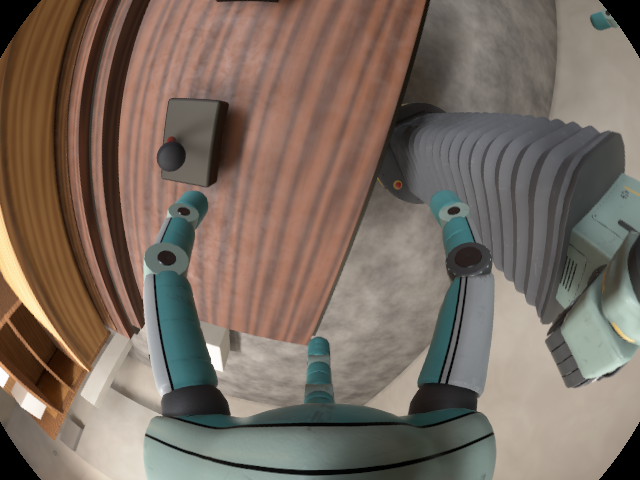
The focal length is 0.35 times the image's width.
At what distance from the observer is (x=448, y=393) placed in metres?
0.04

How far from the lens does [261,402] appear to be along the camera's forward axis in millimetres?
3012

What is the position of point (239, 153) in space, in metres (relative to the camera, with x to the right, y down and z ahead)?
(-0.178, -0.191, 0.443)

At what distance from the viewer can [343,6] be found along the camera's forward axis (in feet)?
0.92

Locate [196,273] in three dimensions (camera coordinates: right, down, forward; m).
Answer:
(-0.377, 0.102, 0.600)

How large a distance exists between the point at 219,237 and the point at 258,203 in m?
0.15

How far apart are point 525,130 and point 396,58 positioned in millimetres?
317

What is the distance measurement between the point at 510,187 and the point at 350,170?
1.100 ft

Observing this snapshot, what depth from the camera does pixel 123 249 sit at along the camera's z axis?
2.542ft

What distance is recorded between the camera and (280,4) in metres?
0.28

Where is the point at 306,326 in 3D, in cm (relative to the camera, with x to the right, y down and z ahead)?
(-4.5, 29.0, 70.5)

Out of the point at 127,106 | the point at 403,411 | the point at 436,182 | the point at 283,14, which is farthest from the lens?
the point at 403,411

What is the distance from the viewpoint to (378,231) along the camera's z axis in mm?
1476

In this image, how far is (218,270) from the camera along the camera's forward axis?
1.947ft

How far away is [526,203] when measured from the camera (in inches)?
10.18

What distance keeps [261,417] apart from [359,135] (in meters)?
0.48

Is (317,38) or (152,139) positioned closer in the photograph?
(317,38)

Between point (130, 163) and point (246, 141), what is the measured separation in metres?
0.36

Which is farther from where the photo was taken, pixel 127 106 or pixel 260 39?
pixel 127 106

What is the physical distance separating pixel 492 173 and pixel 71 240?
5.241 feet

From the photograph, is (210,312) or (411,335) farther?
(411,335)

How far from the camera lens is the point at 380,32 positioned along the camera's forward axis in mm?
311

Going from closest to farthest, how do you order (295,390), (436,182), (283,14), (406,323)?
(283,14) → (436,182) → (406,323) → (295,390)
